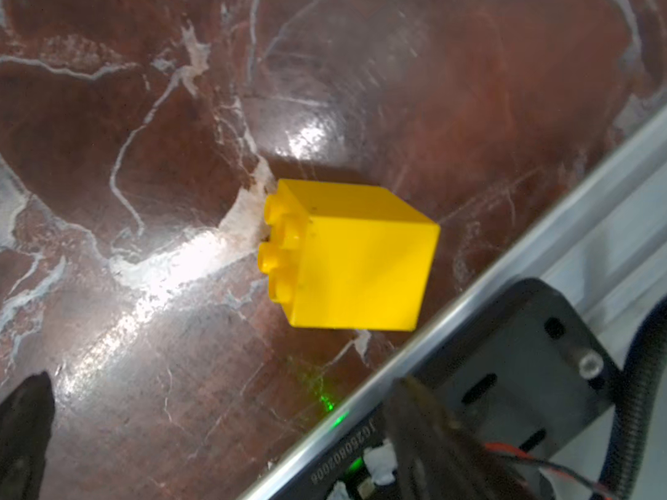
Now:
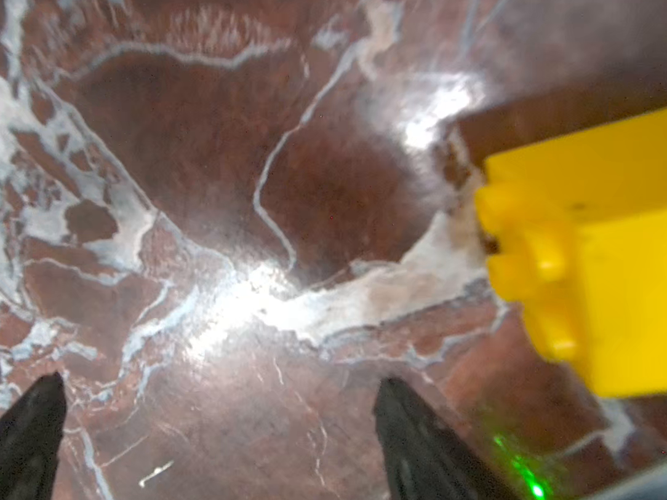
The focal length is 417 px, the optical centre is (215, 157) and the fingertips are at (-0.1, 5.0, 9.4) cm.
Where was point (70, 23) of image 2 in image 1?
out of view
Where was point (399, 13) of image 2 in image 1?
[207, 51]
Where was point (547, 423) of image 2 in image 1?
[322, 339]
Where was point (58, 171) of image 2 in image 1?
out of view
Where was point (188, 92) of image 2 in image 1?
[58, 97]
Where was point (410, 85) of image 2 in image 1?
[217, 99]
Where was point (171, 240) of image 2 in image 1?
[42, 218]
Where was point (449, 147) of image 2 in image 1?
[244, 142]
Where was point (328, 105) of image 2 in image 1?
[163, 111]
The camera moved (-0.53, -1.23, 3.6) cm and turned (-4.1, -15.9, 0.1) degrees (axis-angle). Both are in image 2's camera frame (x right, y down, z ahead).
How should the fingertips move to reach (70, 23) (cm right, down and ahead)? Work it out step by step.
In image 1: out of view, so can't triangulate
Depth by eye ≈ 9.7 cm
Right of the camera ≈ -3.4 cm
Down from the camera ≈ -2.9 cm
From the fingertips = (right, down, depth) − fingertips = (-3.4, -2.9, 9.7) − (-0.1, 5.0, 9.4) = (-3.3, -7.9, 0.3) cm
If I closed now, would that point be between the fingertips? no
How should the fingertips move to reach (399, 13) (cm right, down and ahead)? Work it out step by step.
In image 1: (207, 51)
Lens distortion: small
Corrected for the turn = (207, 51) rotated by (4.1, 15.9, -0.1) degrees = (326, 14)
Parallax in x = 326 − 399 = -73 px
Pixels from centre = 326 − 215 = 111 px
Depth = (focal length × move right − pixels from centre × move ahead) / parallax = (417 × (-0.53) − 111 × 3.6) / (-73) = (-221.01 − 399.6) / (-73) = -620.61 / (-73) = 8.5 cm
Right of the camera = (x − centre x) × depth / focal length = (399 − 215) × 8.5 / 417 = 3.8 cm
Down from the camera = (y − centre y) × depth / focal length = (13 − 157) × 8.5 / 417 = -2.9 cm
From the fingertips = (right, down, depth) − fingertips = (3.8, -2.9, 8.5) − (-0.1, 5.0, 9.4) = (3.9, -7.9, -0.9) cm
If I closed now, would that point be between the fingertips? no
